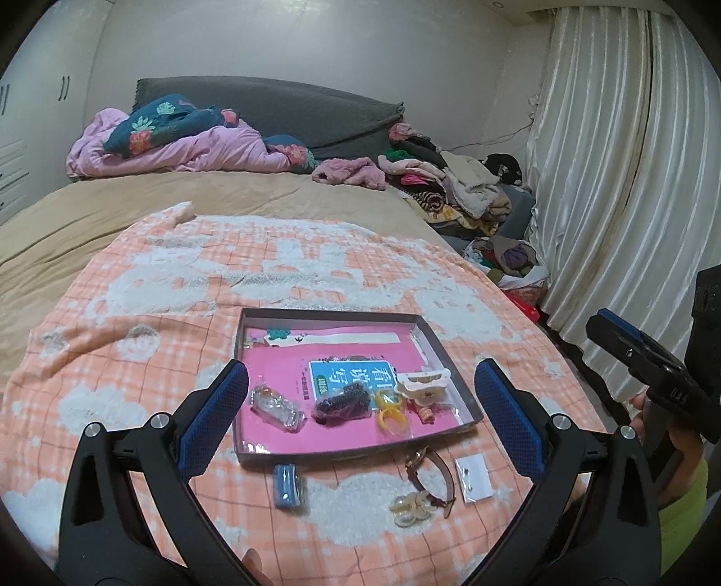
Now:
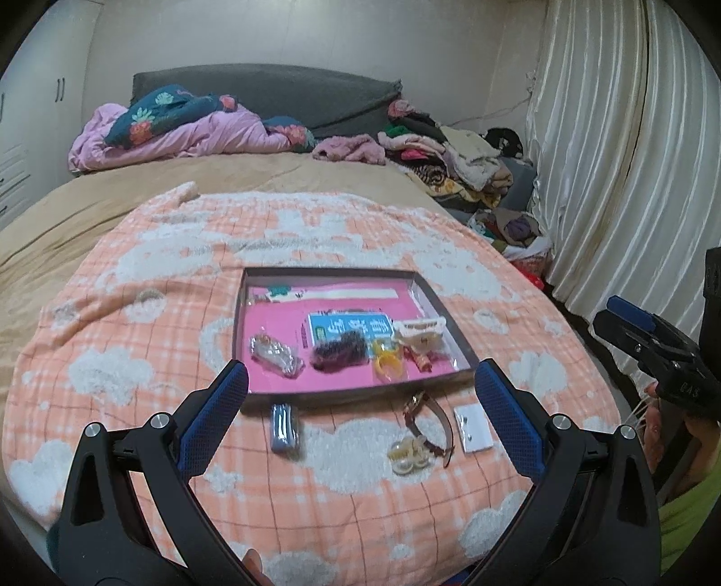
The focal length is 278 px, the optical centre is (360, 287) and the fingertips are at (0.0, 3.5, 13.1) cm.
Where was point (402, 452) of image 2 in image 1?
[405, 506]
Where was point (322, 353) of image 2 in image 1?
[325, 409]
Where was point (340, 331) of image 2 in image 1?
[342, 381]
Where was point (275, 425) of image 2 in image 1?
[278, 483]
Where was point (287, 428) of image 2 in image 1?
[291, 487]
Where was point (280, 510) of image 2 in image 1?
[285, 562]
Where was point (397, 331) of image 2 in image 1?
[401, 383]
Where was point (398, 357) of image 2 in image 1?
[401, 410]
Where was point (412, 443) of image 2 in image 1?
[415, 499]
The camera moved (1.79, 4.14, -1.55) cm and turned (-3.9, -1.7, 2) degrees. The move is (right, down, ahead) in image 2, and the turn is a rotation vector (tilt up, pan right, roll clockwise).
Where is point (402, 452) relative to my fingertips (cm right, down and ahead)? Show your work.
Match in image 1: (405, 506)
Lens distortion: too large to triangulate
Estimated depth ≈ 24.8 cm
Right of the camera ≈ 4.4 cm
Down from the camera ≈ 17.1 cm
Offset = (right, down, depth) - fingertips = (4.4, 17.1, 24.8) - (0.0, 3.5, 13.1) = (4.4, 13.6, 11.7) cm
Between the fingers? no
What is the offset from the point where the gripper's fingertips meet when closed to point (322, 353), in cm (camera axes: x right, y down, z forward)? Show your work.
Match in image 1: (325, 409)
Lens distortion: too large to triangulate
Estimated depth ≈ 31.3 cm
Right of the camera ≈ -4.4 cm
Down from the camera ≈ 7.6 cm
Offset = (right, down, depth) - fingertips = (-4.4, 7.6, 31.3) - (0.0, 3.5, 13.1) = (-4.4, 4.1, 18.2) cm
Between the fingers? no
